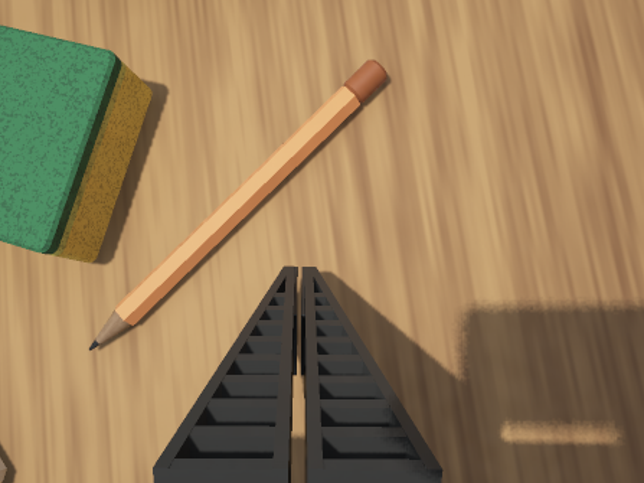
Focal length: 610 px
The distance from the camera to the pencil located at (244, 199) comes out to 7 in.
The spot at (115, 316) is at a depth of 7 in.
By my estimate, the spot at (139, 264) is 7 in from the camera.
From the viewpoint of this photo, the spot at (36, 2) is 8 in away.
